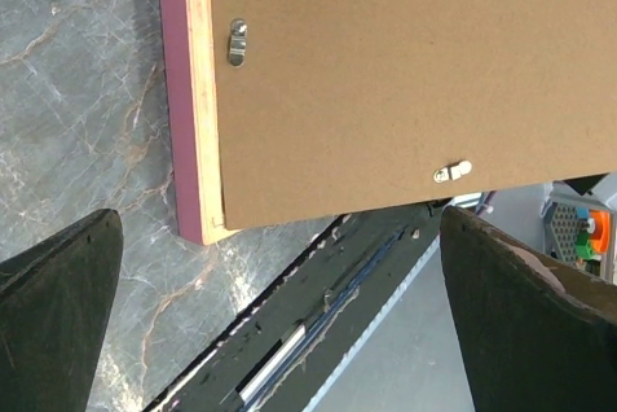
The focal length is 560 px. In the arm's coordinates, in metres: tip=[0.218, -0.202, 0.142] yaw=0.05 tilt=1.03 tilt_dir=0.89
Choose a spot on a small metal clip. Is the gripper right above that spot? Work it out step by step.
Small metal clip: at (237, 53)
Spot straight below the gripper: (42, 151)
Gap right in the picture ≈ 0.091 m
Gap up in the picture ≈ 0.039 m
Picture right, in the arm's axes = (cos(yaw), sin(yaw)) = (cos(0.05), sin(0.05)) = (0.999, 0.050)
Picture up, in the arm's axes = (-sin(yaw), cos(yaw)) = (-0.050, 0.999)
Move = gap right × picture right + gap up × picture up = 0.091 × (0.999, 0.050) + 0.039 × (-0.050, 0.999) = (0.089, 0.044) m
Target = tip + move = (0.218, -0.202) + (0.089, 0.044) = (0.307, -0.158) m
Length of the move = √(0.089² + 0.044²) = 0.099 m
Lined up (within 0.02 m)? 0.099 ≥ 0.02, so no
